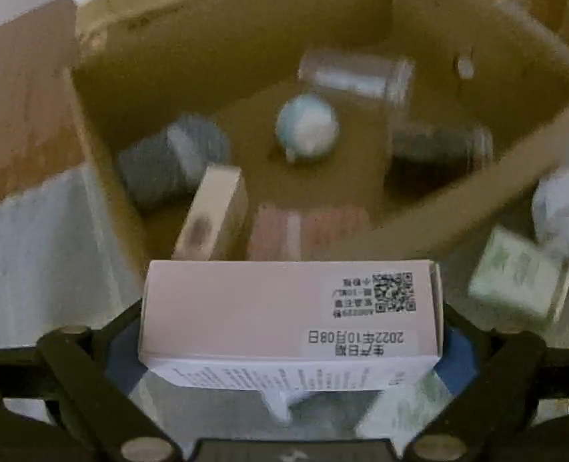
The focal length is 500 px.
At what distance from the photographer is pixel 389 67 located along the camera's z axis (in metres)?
0.352

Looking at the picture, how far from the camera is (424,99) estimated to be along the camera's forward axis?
395 millimetres

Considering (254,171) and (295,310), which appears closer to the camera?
(295,310)

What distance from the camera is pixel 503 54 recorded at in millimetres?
319

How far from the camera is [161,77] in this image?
0.353 metres

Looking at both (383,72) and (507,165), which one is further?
(383,72)

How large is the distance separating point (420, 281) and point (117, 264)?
273mm

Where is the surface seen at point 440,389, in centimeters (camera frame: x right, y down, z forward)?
(8.7, 9.1, 26.2)

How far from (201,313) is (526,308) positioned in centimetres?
23.5

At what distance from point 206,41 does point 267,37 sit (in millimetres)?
53

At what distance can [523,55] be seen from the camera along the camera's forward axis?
0.985ft

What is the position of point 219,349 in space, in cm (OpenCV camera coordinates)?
(-1.6, 2.9, 11.7)

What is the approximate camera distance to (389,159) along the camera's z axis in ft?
1.044

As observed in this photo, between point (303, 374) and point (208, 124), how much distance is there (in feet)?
0.858

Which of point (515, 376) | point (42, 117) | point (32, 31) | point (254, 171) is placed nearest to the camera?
point (515, 376)

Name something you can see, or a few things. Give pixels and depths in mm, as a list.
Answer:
- pink box (291,315): 120 mm

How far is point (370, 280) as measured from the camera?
12.3 centimetres

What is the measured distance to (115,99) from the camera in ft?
1.129
